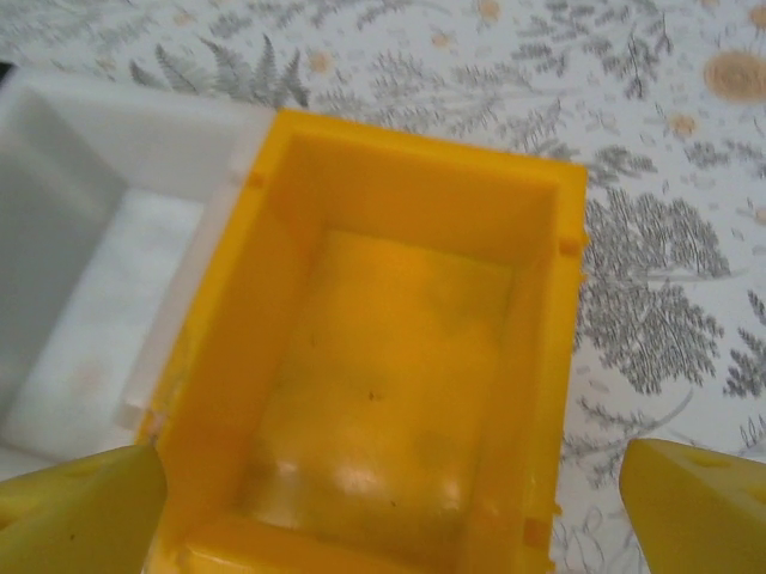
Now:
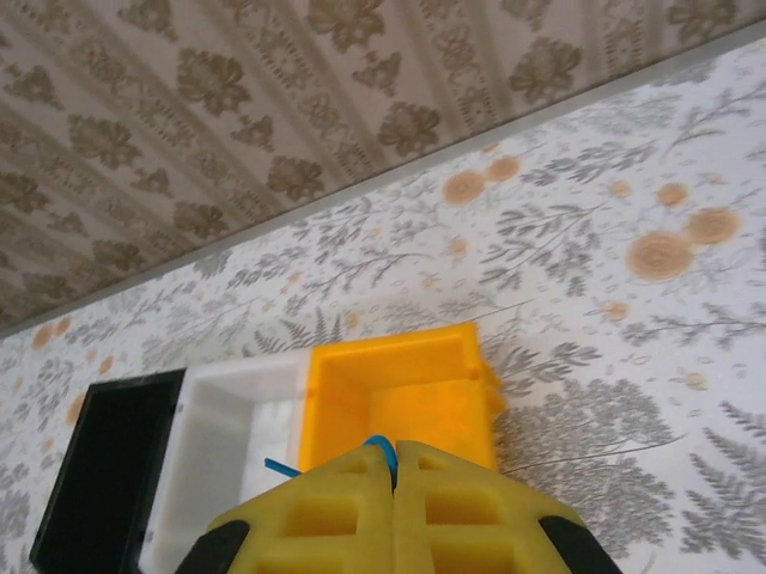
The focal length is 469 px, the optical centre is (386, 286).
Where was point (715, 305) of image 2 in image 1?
out of view
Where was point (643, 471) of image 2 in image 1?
[692, 303]
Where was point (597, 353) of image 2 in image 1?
[653, 166]
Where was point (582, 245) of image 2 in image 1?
[651, 46]
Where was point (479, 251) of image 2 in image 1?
[516, 21]
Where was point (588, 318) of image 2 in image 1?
[647, 126]
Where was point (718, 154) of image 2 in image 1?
out of view
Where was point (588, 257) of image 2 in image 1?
[656, 61]
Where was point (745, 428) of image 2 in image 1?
out of view
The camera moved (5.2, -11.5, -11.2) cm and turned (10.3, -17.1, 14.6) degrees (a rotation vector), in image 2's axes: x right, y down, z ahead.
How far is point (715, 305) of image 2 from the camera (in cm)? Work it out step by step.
Same point in image 1: out of view, so can't triangulate
Estimated depth ~ 30.7 cm
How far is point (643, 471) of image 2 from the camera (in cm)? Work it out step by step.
Same point in image 1: (692, 303)
Lens distortion: small
Corrected for the turn = (692, 303) rotated by (-10.3, 17.1, -14.6) degrees = (957, 282)
Shift in x = 957 - 643 = 314 px
Pixels from centre = 957 - 386 = 571 px
Depth = (focal length * move right - pixels from centre * move ahead) / shift = (469 * 5.2 - 571 * (-11.2)) / 314 = (2438.8 - (-6395.2)) / 314 = 8834 / 314 = 28.1 cm
